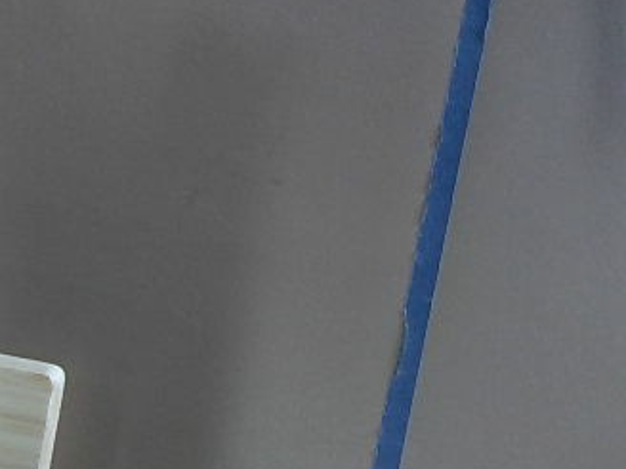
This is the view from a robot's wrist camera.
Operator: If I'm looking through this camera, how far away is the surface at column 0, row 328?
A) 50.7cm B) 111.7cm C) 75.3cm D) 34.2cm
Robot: D
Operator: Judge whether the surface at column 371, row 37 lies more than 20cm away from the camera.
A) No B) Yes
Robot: B
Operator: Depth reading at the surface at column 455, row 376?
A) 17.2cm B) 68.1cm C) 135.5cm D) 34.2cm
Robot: D
